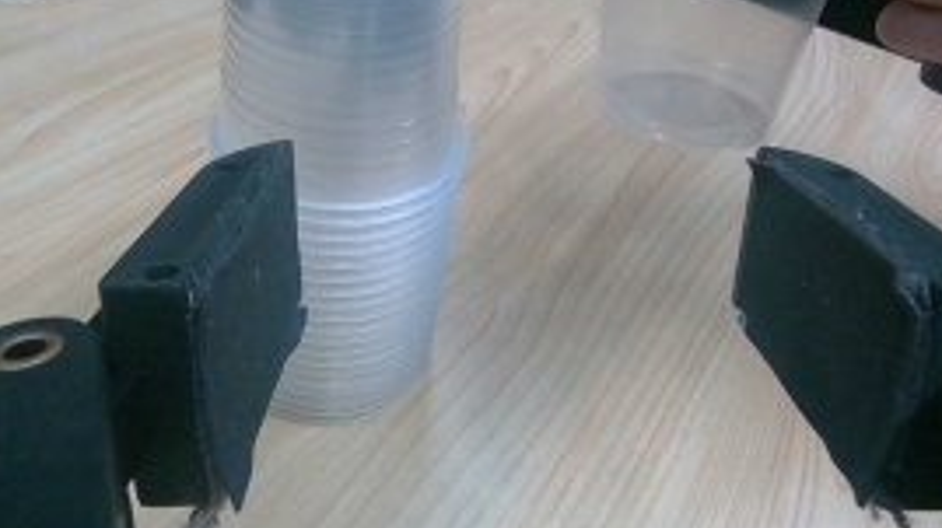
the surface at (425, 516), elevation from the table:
0.0cm
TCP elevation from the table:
13.9cm
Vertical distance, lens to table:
21.2cm
